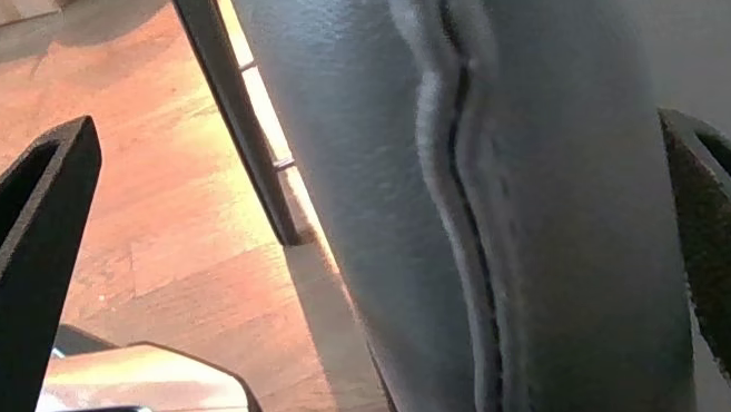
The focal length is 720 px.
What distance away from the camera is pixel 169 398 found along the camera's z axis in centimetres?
62.6

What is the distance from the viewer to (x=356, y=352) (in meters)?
0.931

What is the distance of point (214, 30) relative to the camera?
76.5cm

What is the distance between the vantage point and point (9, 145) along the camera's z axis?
1399mm
